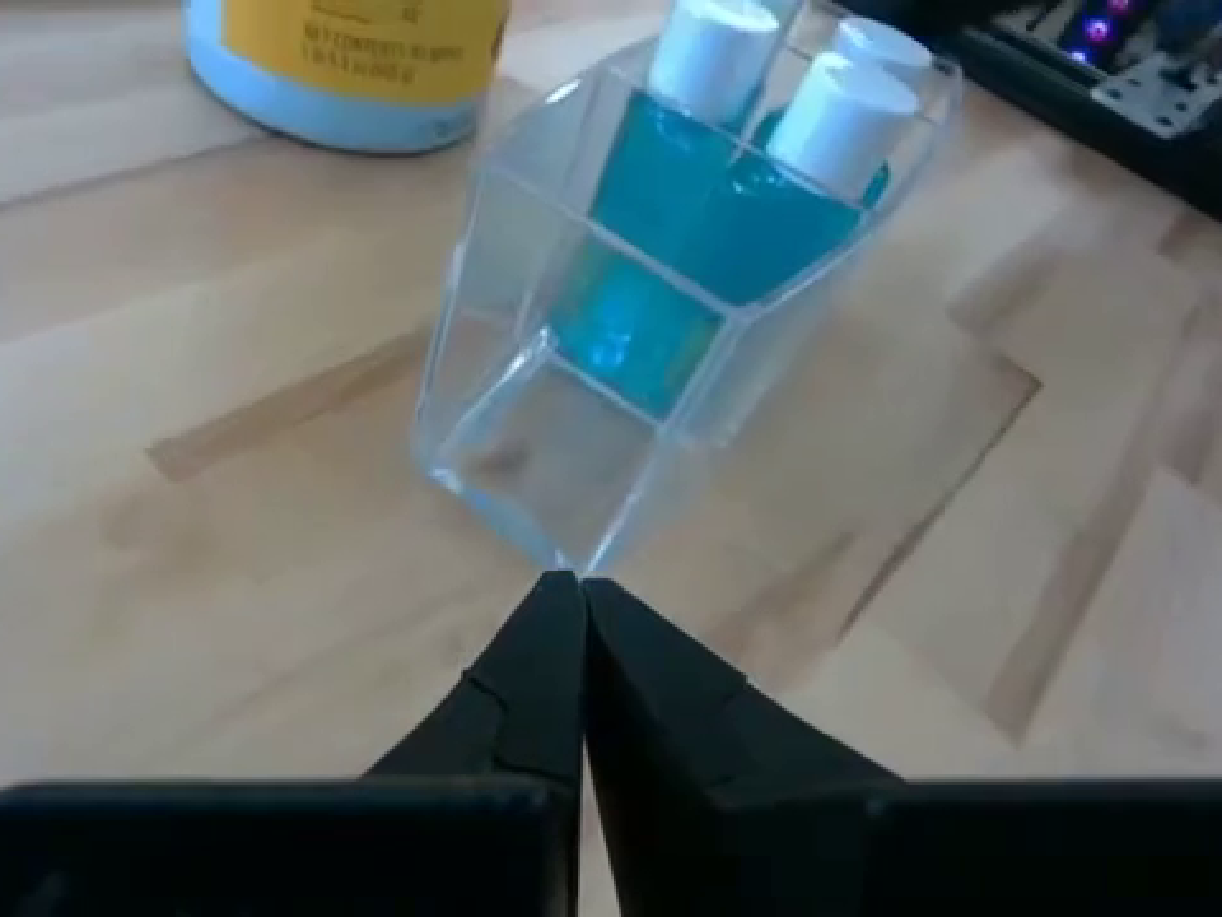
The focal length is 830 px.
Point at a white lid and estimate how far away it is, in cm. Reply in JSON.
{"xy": [871, 42], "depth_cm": 16.8}
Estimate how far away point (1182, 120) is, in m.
0.456
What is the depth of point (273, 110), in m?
0.263
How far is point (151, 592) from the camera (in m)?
0.157
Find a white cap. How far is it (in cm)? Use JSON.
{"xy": [843, 123], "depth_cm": 15.7}
